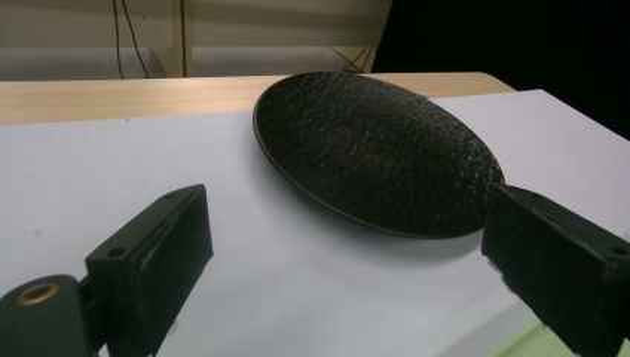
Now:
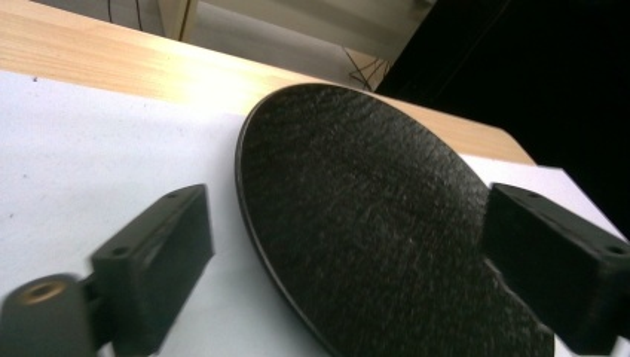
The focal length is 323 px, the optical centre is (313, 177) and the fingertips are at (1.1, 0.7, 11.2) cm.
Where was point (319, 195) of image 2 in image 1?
[316, 144]
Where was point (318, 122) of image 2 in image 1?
[305, 100]
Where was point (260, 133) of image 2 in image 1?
[266, 113]
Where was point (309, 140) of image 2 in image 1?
[301, 113]
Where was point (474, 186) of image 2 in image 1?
[442, 116]
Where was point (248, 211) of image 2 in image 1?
[269, 155]
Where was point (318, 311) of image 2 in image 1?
[327, 201]
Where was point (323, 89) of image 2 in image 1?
[303, 78]
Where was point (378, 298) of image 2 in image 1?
[367, 192]
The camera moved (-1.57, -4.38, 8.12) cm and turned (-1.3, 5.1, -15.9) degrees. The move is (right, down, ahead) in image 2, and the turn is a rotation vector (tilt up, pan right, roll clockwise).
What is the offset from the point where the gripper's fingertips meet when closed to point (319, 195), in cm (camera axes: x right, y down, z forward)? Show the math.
Match in image 1: (316, 144)
Lens distortion: small
Without the rotation = (316, 144) rotated by (1.3, -5.1, 15.9) degrees = (298, 135)
Shift in y = 135 - 195 = -60 px
Pixels from centre = 135 - 177 = -42 px
Depth = (focal length * move down - pixels from centre * move ahead) / shift = (323 * (-4.38) - (-42) * 8.12) / (-60) = (-1414.74 - (-341.04)) / (-60) = -1073.7 / (-60) = 17.9 cm
Right of the camera = (x - centre x) * depth / focal length = (319 - 313) * 17.9 / 323 = 0.3 cm
Down from the camera = (y - centre y) * depth / focal length = (195 - 177) * 17.9 / 323 = 1.0 cm
From the fingertips = (right, down, depth) - fingertips = (0.3, 1.0, 17.9) - (1.1, 0.7, 11.2) = (-0.8, 0.3, 6.7) cm
If I closed now, would that point be between the fingertips? no
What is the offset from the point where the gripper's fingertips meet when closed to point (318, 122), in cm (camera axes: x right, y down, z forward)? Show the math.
Match in image 1: (305, 100)
Lens distortion: small
Without the rotation = (305, 100) rotated by (1.3, -5.1, 15.9) degrees = (299, 89)
Shift in y = 89 - 122 = -33 px
Pixels from centre = 89 - 177 = -88 px
Depth = (focal length * move down - pixels from centre * move ahead) / shift = (323 * (-4.38) - (-88) * 8.12) / (-33) = (-1414.74 - (-714.56)) / (-33) = -700.18 / (-33) = 21.2 cm
Right of the camera = (x - centre x) * depth / focal length = (318 - 313) * 21.2 / 323 = 0.3 cm
Down from the camera = (y - centre y) * depth / focal length = (122 - 177) * 21.2 / 323 = -3.6 cm
From the fingertips = (right, down, depth) - fingertips = (0.3, -3.6, 21.2) - (1.1, 0.7, 11.2) = (-0.8, -4.3, 10.0) cm
If I closed now, would that point be between the fingertips? no
